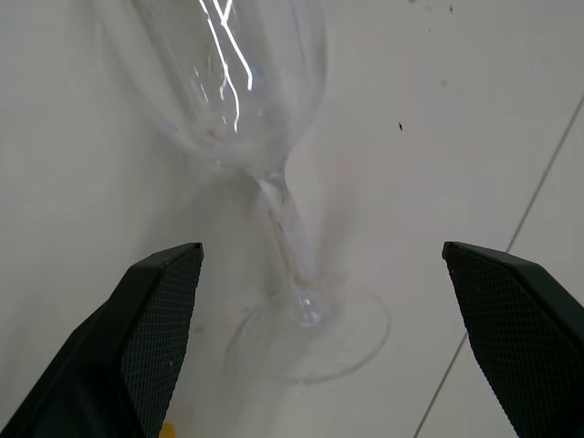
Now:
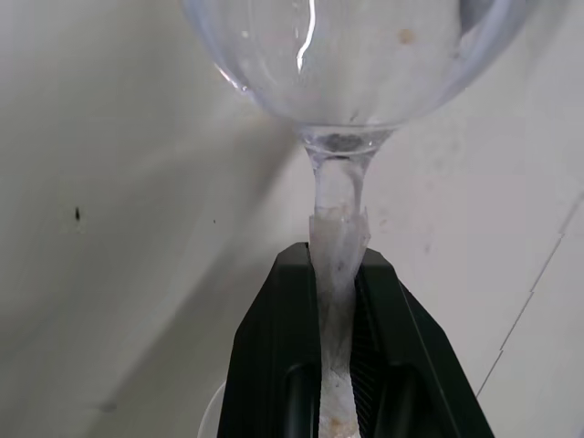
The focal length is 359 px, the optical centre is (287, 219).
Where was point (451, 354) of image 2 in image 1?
on the gripper
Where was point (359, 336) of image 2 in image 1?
on the gripper
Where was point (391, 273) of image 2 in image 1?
on the gripper
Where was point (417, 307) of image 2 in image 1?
on the gripper
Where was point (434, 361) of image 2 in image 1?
on the gripper
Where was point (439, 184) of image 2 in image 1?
out of view
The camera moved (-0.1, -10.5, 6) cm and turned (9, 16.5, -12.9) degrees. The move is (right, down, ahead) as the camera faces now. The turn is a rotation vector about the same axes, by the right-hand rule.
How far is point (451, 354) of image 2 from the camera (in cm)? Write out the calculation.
Same point in image 1: it moves with the camera, so can't triangulate
Estimated depth ~ 6.4 cm
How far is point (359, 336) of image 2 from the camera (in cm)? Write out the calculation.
Same point in image 1: it moves with the camera, so can't triangulate
Estimated depth ~ 7.0 cm
